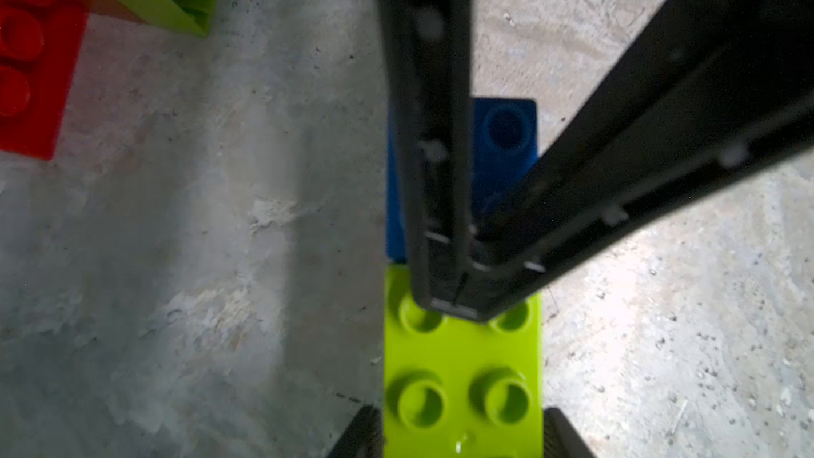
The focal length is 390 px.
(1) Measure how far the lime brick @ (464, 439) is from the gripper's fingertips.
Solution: Roughly 2.0 centimeters.
